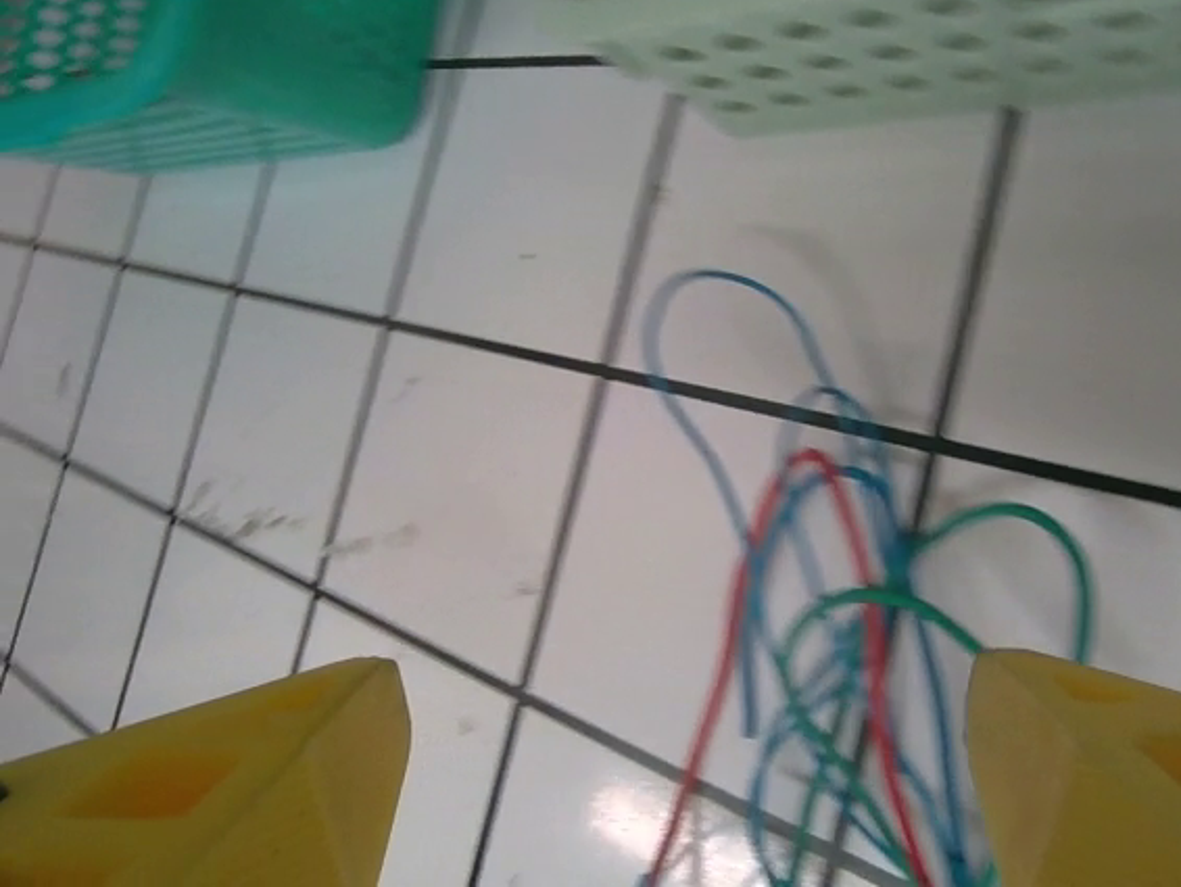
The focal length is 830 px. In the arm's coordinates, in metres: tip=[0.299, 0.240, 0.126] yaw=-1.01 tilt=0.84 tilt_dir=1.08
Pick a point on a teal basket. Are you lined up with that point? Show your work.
Teal basket: pixel (193, 26)
Spot straight below the gripper: (928, 642)
Gap right in the image ≈ -0.139 m
Gap up in the image ≈ 0.150 m
Image right, in the arm's axes = (cos(yaw), sin(yaw)) = (cos(-1.01), sin(-1.01)) = (0.532, -0.847)
Image up, in the arm's axes = (-sin(yaw), cos(yaw)) = (0.847, 0.532)
Move = gap right * image right + gap up * image up = -0.139 * (0.532, -0.847) + 0.150 * (0.847, 0.532) = (0.053, 0.198) m
New position = tip + move = (0.299, 0.240) + (0.053, 0.198) = (0.352, 0.438) m
Distance to move = sqrt(0.053^2 + 0.198^2) = 0.205 m
Lined up (within 0.02 m)? 0.205 >= 0.02, so no
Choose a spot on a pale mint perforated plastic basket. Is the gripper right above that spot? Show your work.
Pale mint perforated plastic basket: pixel (785, 5)
Spot straight below the gripper: (928, 642)
Gap right in the image ≈ 0.006 m, after correcting for the viewing angle (in raw pixels, the point is left of the landing spot)
Gap up in the image ≈ 0.111 m
Image right, in the arm's axes = (cos(yaw), sin(yaw)) = (cos(-1.01), sin(-1.01)) = (0.532, -0.847)
Image up, in the arm's axes = (-sin(yaw), cos(yaw)) = (0.847, 0.532)
Move = gap right * image right + gap up * image up = 0.006 * (0.532, -0.847) + 0.111 * (0.847, 0.532) = (0.097, 0.054) m
New position = tip + move = (0.299, 0.240) + (0.097, 0.054) = (0.396, 0.294) m
Distance to move = sqrt(0.097^2 + 0.054^2) = 0.111 m
Lined up (within 0.02 m)? 0.111 >= 0.02, so no
